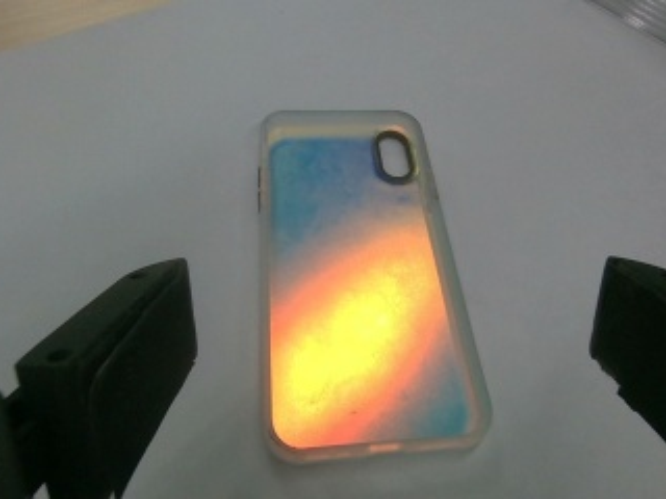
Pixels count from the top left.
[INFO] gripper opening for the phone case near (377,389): 8 centimetres.
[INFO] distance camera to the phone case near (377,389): 16 centimetres.
